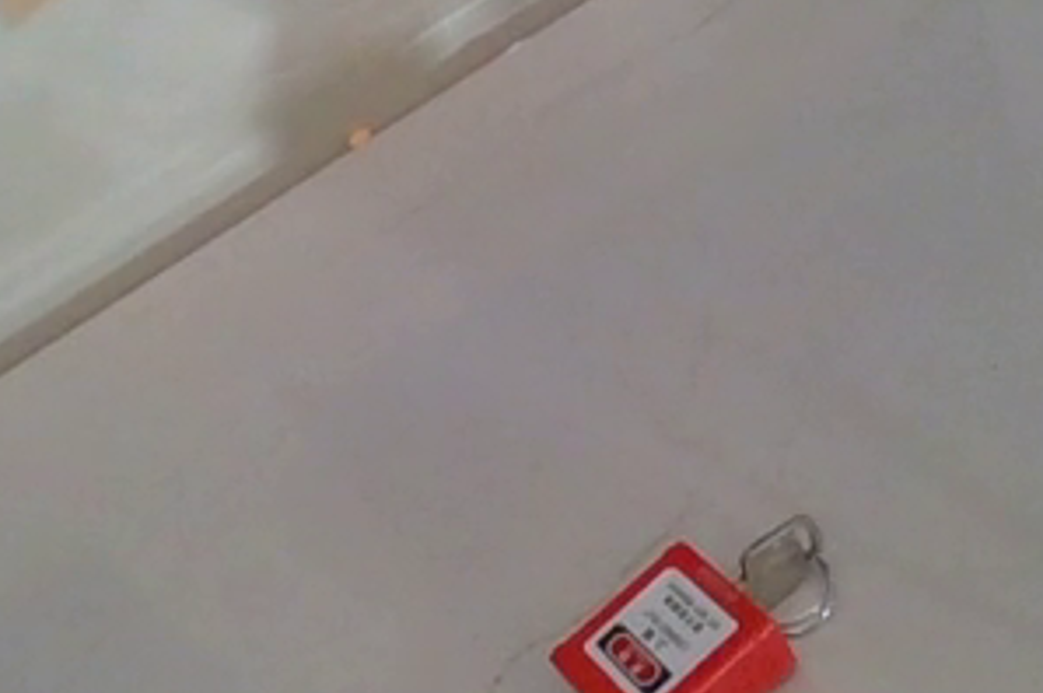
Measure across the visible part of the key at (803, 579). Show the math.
True size ≈ 2.8 cm
Edges: (759, 535), (836, 612)
Size in pixels = √((836 - 759)² + (612 - 535)²) = 109 px
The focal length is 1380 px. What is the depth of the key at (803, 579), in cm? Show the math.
Distance = focal length × true size / size in pixels = 1380 × 2.8 / 109 = 35.4 cm
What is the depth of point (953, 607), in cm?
32.4
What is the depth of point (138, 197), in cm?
60.1
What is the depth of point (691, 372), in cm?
41.5
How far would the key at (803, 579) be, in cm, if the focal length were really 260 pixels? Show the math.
Distance = focal length × true size / size in pixels = 260 × 2.8 / 109 = 6.7 cm
